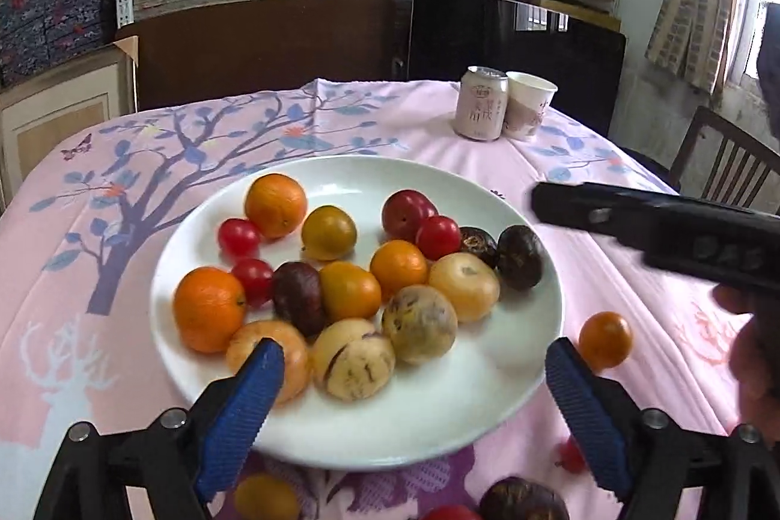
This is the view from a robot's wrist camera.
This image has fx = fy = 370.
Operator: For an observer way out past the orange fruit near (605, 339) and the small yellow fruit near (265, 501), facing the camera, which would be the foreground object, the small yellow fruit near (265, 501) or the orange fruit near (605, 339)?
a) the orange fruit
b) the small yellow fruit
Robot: a
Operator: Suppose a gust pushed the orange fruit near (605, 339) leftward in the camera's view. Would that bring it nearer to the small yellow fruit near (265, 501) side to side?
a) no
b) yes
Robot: b
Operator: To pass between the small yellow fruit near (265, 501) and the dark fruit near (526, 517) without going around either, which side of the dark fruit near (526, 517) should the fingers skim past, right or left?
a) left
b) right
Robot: a
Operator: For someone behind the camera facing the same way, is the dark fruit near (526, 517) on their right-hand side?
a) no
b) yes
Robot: b
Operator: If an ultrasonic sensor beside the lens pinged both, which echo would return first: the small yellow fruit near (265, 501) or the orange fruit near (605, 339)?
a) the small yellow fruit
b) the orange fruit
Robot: a
